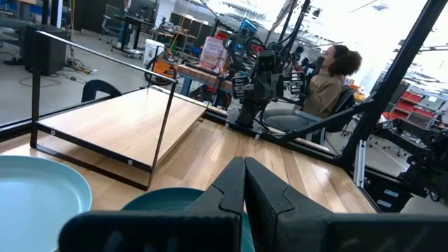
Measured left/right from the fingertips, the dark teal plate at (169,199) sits 9.2 centimeters left.
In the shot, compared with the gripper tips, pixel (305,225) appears lower.
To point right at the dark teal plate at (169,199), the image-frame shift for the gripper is down.
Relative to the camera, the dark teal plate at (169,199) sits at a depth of 32.5 centimeters.
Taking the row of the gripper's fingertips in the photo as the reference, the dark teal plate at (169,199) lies below it.
